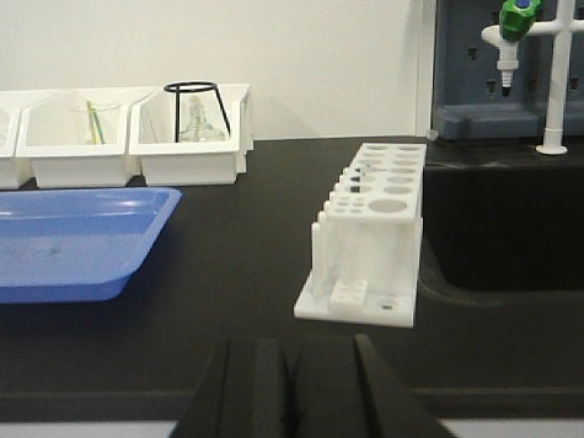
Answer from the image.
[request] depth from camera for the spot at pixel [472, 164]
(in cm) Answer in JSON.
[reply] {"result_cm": 88.8}
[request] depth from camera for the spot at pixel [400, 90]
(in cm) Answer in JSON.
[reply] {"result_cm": 105.8}
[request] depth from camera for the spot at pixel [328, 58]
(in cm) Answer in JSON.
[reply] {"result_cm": 104.7}
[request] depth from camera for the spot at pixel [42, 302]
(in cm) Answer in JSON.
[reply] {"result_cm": 54.0}
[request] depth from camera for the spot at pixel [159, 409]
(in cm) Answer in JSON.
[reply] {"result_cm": 42.6}
